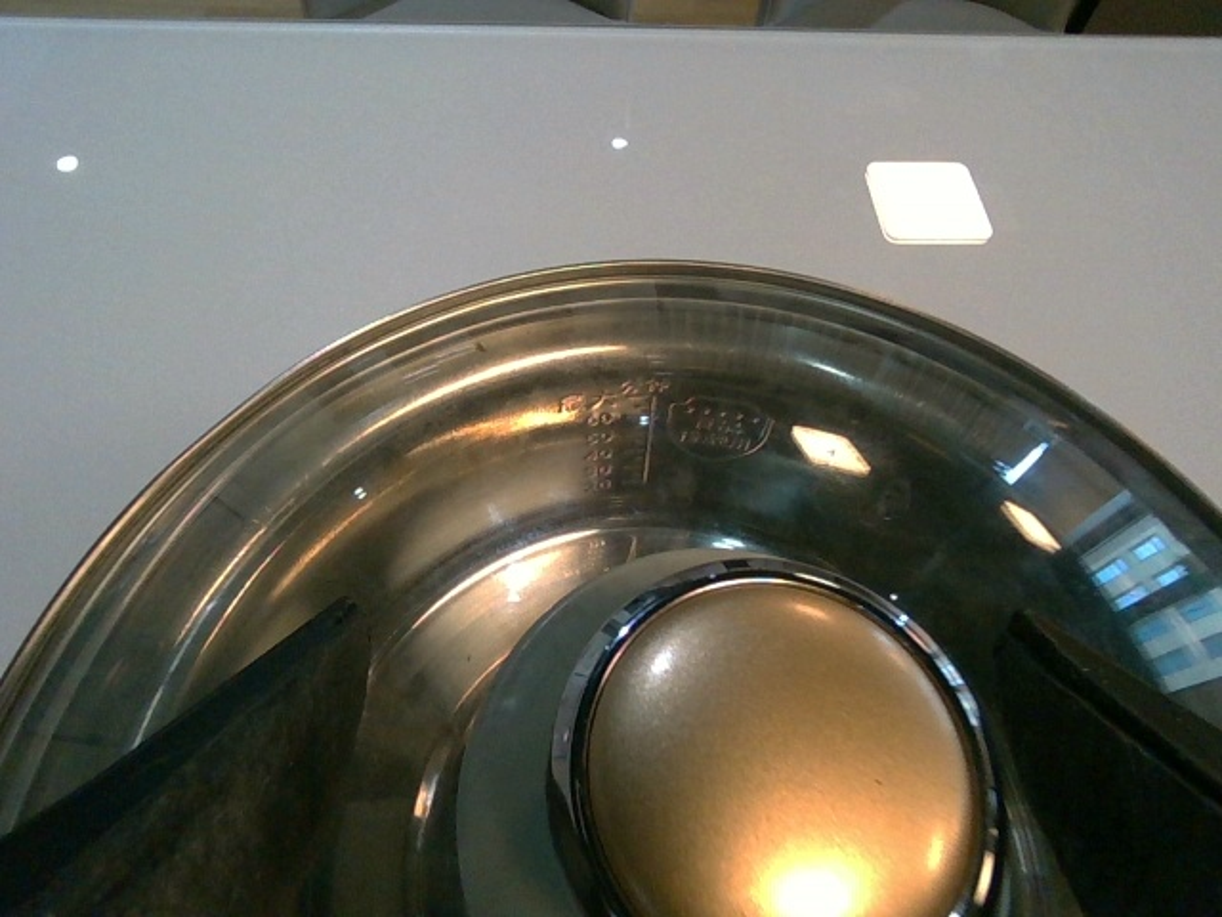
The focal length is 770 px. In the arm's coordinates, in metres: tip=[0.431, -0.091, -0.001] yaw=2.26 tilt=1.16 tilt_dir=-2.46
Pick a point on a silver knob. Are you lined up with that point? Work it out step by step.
Silver knob: pixel (783, 755)
Where the gripper would land if lowered vertically: (676, 630)
Gap right in the picture ≈ 0.007 m
Gap up in the picture ≈ -0.021 m
Picture right, in the arm's axes = (cos(yaw), sin(yaw)) = (cos(2.26), sin(2.26)) = (-0.636, 0.772)
Picture up, in the arm's axes = (-sin(yaw), cos(yaw)) = (-0.772, -0.636)
Move = gap right × picture right + gap up × picture up = 0.007 × (-0.636, 0.772) + (-0.021) × (-0.772, -0.636) = (0.012, 0.019) m
Goal = tip + move = (0.431, -0.091) + (0.012, 0.019) = (0.443, -0.072) m
Distance to move = √(0.012² + 0.019²) = 0.022 m
Lined up (within 0.02 m)? 0.022 ≥ 0.02, so no
